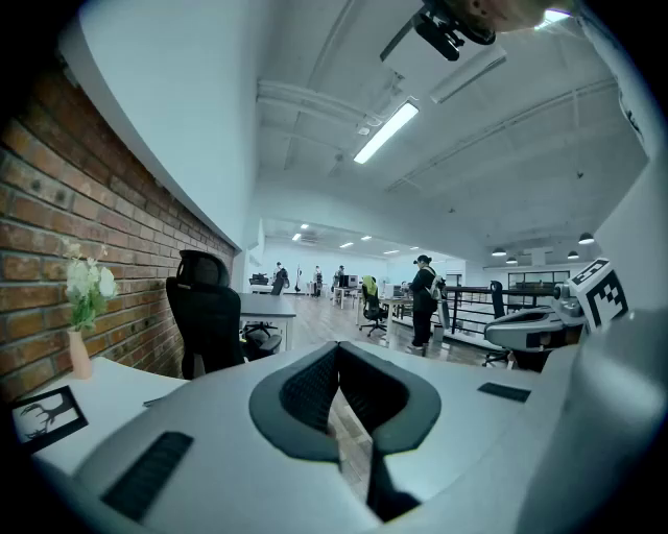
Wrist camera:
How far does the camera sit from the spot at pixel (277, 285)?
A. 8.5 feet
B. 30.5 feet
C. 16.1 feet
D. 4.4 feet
A

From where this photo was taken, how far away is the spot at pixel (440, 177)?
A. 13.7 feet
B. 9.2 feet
B

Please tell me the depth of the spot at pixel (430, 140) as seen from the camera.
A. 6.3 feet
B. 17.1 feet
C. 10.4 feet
A

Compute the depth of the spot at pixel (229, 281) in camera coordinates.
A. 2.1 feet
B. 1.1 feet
A

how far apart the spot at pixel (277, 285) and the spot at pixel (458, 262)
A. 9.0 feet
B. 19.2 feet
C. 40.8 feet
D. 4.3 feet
B

